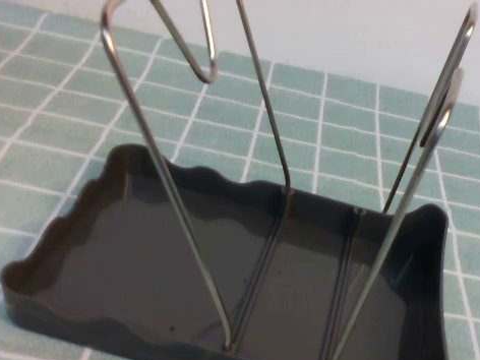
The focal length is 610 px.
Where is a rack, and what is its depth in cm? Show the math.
Pixel: (111, 275)
Edges: (81, 190), (446, 219)
Span in the image = √((446 - 81)² + (219 - 190)²) = 366 px
Real span ≈ 22.3 cm
Depth = focal length × real span / span in the image = 610 × 22.3 / 366 = 37.2 cm
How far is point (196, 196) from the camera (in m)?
0.415
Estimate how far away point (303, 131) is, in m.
0.527
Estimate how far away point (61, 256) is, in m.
0.344
